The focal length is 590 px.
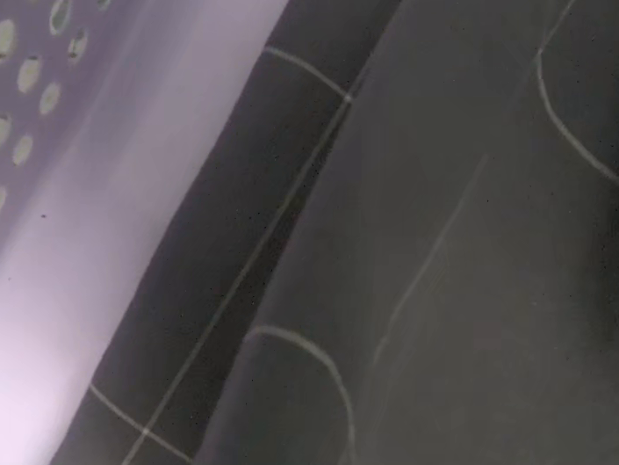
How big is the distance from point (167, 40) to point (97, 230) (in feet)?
0.183

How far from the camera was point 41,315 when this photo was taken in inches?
6.42

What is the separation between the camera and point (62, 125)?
0.541 ft

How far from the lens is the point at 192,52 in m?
0.180

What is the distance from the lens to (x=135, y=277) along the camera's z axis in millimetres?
169

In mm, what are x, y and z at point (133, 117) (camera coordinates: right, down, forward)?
(-53, -31, 175)

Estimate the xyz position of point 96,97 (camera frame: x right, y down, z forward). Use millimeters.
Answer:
(-64, -37, 173)

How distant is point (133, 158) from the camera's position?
0.569ft

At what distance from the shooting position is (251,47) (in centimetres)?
18.3

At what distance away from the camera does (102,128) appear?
17.3 centimetres

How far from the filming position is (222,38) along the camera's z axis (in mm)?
182

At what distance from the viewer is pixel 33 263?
165mm

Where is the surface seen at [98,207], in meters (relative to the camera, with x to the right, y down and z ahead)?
(-0.063, -0.007, 0.170)
